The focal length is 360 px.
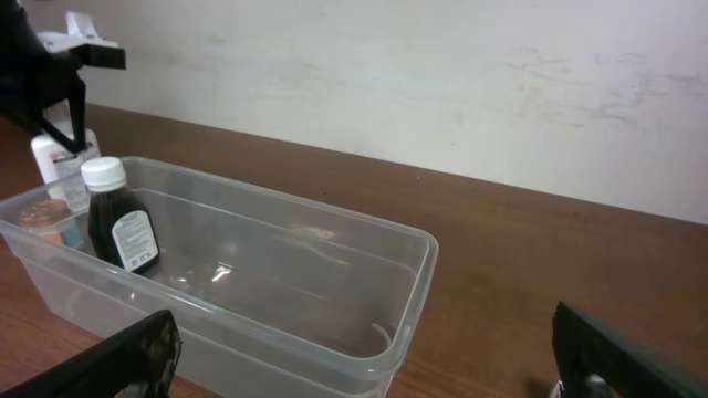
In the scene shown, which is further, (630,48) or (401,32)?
(401,32)

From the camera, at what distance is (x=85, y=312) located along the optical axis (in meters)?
0.275

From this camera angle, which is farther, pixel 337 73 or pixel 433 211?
pixel 337 73

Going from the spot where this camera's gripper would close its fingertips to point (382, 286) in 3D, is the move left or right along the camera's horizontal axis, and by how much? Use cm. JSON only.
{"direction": "right", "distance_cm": 2.7}

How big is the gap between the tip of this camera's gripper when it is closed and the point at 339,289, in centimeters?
23.9

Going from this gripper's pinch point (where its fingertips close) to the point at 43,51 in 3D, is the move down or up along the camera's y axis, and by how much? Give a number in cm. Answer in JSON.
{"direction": "up", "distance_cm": 17.5}

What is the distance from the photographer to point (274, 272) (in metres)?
0.351

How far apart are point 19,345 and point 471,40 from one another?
1.986 ft

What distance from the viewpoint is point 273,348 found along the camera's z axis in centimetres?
19.1

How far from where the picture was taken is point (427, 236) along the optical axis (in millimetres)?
266

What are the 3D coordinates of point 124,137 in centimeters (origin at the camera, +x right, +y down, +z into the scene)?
(-44.0, -11.7, 69.3)

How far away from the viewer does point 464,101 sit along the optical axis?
0.563m

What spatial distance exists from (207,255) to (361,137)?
37.4 centimetres

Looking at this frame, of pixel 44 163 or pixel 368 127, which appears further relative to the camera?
pixel 368 127

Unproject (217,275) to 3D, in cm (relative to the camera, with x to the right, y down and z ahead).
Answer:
(-13.2, 7.8, 35.6)

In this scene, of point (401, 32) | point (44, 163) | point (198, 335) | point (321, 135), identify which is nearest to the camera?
point (198, 335)

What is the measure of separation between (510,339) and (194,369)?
0.259 meters

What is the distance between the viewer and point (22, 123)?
0.371m

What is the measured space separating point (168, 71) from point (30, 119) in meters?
0.445

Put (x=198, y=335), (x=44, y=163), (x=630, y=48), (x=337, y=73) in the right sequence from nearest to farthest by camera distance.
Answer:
(x=198, y=335), (x=44, y=163), (x=630, y=48), (x=337, y=73)

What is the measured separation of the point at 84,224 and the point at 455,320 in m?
0.352

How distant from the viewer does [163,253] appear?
0.380 m

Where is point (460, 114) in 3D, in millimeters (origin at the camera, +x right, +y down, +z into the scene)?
(177, -134, 575)

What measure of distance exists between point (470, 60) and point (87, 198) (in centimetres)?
51.1

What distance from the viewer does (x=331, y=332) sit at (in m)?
0.306

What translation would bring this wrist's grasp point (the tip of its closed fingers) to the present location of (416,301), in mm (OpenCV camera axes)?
(39, 26, 116)

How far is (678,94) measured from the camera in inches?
18.11
